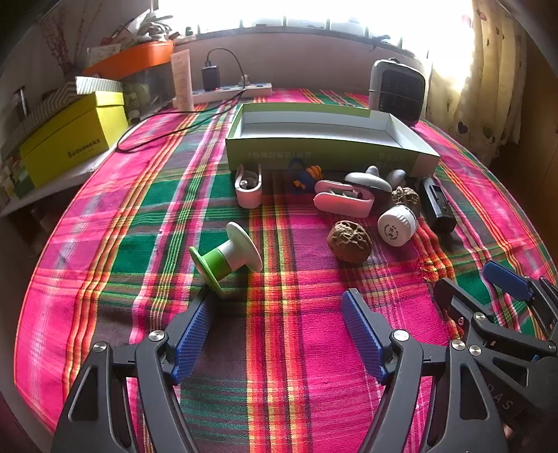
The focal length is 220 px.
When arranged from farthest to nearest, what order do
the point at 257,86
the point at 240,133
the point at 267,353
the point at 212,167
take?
the point at 257,86 → the point at 240,133 → the point at 212,167 → the point at 267,353

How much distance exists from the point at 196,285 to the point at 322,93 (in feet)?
1.939

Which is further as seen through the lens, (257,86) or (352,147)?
(257,86)

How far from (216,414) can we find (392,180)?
0.223m

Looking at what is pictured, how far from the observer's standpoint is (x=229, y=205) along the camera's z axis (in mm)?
177

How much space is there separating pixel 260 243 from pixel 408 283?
10.8 cm

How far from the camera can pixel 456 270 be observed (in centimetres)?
13.0

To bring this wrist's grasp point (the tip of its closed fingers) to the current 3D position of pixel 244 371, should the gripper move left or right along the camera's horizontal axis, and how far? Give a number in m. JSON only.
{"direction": "left", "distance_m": 0.018}

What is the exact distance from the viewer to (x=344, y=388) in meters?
0.087

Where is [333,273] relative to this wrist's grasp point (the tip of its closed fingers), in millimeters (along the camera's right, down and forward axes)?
(35, -11, 4)

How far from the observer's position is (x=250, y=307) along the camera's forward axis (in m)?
0.119

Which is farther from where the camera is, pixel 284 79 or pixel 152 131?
pixel 284 79

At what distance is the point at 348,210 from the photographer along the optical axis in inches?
6.42

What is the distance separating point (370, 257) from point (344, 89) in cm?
69.1

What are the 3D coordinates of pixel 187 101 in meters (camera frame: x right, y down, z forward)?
(-0.189, -0.280, 0.352)

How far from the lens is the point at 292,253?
0.144 metres

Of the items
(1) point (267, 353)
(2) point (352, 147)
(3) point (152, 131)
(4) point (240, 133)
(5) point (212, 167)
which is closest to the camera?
(1) point (267, 353)

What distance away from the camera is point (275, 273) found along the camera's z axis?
0.440 feet

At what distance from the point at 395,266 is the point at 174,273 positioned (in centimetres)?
15.3

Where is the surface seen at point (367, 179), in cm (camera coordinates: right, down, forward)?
(7.1, -4.6, 16.0)

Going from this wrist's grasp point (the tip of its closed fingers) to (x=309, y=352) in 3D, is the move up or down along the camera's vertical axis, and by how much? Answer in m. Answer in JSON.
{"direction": "down", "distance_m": 0.027}

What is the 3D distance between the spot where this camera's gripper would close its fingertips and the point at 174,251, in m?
0.081

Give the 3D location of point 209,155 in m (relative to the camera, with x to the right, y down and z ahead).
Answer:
(-0.083, -0.097, 0.234)

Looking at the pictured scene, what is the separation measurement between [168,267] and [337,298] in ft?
0.376

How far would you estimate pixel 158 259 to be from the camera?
0.140m

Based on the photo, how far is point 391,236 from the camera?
143 mm

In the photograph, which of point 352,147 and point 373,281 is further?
point 352,147
